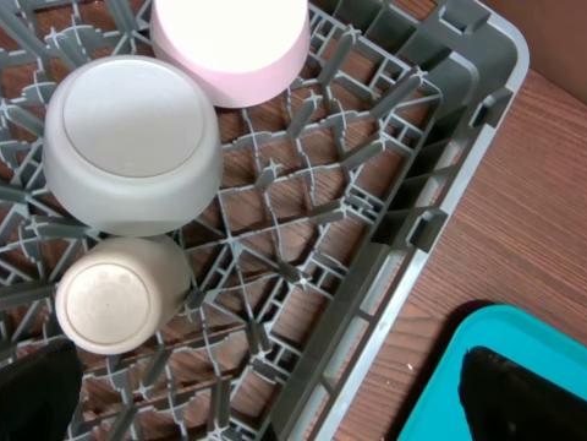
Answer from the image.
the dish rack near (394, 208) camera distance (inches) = 13
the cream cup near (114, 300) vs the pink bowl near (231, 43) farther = pink bowl
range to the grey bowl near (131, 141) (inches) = 9
